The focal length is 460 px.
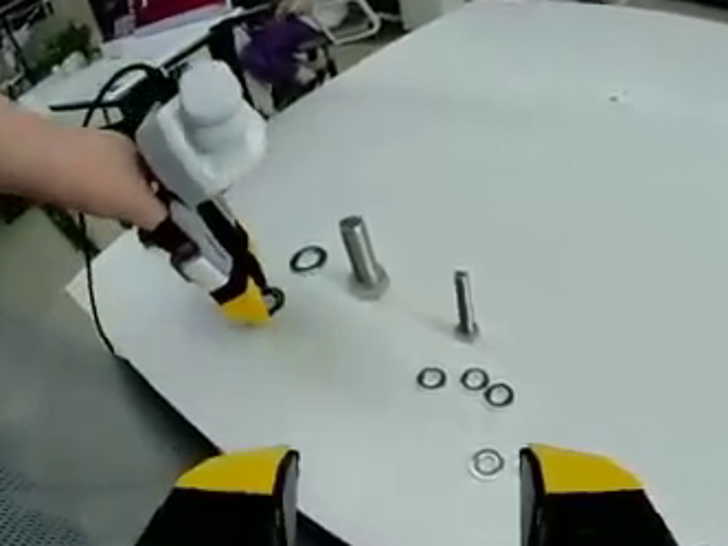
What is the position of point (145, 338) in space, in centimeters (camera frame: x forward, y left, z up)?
(40.2, 20.6, -6.4)

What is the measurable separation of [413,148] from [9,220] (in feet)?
12.779

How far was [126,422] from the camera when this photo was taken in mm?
342

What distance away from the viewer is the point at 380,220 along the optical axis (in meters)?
0.444

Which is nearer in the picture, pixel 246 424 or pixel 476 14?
pixel 246 424

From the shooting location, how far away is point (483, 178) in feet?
1.482

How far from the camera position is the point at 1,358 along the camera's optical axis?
0.445m

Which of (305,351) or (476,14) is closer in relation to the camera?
(305,351)

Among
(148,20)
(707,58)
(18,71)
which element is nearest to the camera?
(707,58)

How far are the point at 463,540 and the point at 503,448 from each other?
2.43 inches

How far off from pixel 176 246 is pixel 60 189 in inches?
3.57

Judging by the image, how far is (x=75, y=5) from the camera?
12.350ft

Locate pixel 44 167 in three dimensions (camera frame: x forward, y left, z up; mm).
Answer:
(225, 193, 60)

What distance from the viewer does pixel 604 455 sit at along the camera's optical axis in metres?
0.231

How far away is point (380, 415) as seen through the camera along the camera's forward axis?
0.963 feet

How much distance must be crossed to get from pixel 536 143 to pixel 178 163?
1.257 ft

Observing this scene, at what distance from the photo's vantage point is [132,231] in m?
0.559

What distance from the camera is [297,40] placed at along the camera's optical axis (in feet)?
7.649

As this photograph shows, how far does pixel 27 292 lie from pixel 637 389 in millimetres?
2698

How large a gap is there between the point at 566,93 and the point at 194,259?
20.67 inches

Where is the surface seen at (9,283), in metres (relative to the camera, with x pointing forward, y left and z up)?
(2.183, 2.127, -0.099)

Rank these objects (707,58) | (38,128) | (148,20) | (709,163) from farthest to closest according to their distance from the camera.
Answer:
(148,20), (707,58), (709,163), (38,128)

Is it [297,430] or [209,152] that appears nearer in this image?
[209,152]
